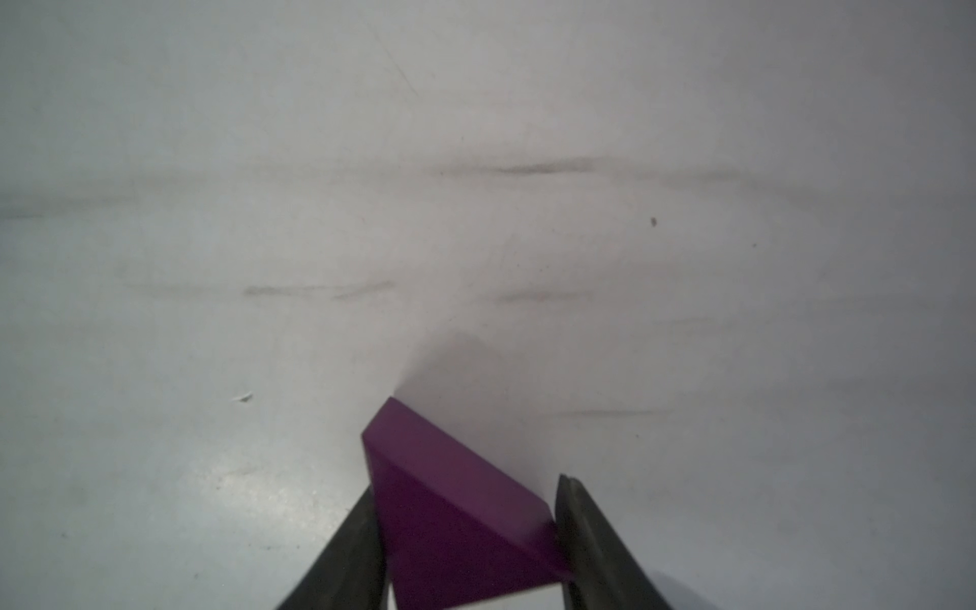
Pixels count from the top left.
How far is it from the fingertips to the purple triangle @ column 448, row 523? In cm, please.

About 2.1 cm.

